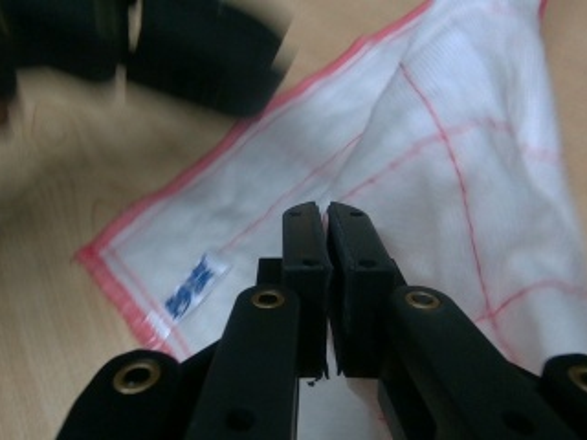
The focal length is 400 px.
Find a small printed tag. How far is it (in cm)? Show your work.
Position in the image: (210, 270)
Opposite edges: (171, 316), (217, 259)
Span in pixels = sqrt((217 - 171)^2 + (316 - 259)^2) = 73 px
True span ≈ 2.7 cm
Depth = focal length * true span / span in pixels = 400 * 2.7 / 73 = 14.8 cm
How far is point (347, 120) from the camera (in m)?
0.185
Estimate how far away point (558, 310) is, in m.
0.103
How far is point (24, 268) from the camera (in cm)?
17.2
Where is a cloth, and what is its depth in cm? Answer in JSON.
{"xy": [409, 136], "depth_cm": 16.3}
